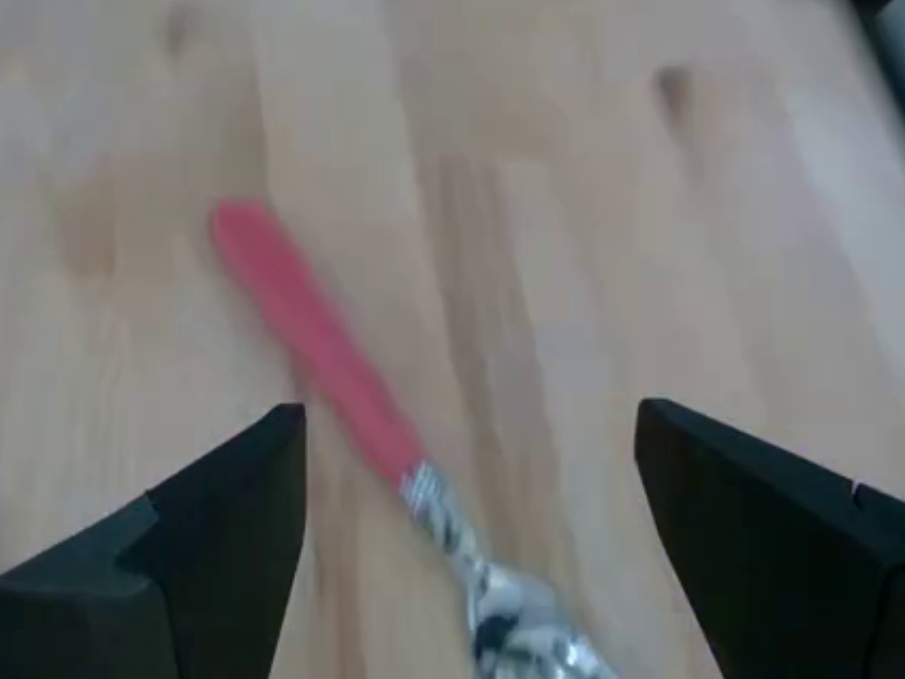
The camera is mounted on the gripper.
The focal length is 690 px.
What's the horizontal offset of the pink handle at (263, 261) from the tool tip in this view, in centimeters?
Left by 5.3 centimeters.
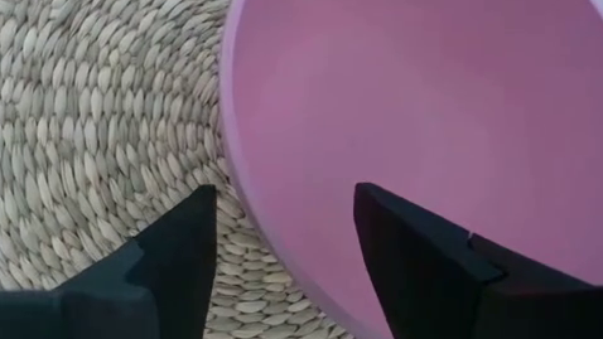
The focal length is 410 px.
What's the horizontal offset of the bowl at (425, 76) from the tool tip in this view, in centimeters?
Right by 6.7 centimeters.
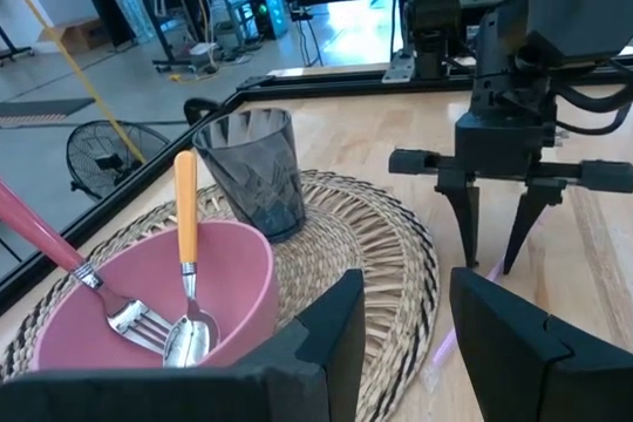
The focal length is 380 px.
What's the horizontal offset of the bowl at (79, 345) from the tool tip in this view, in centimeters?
Left by 20.7 centimeters.
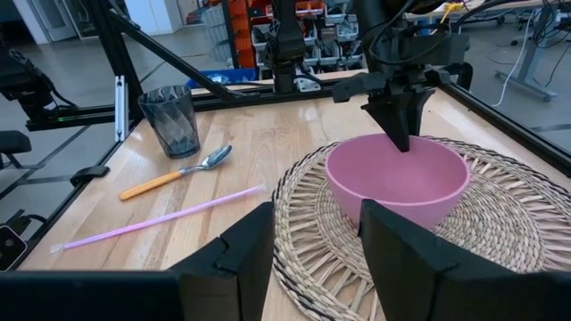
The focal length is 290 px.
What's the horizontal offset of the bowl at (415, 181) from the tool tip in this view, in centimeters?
Right by 14.8 centimeters.
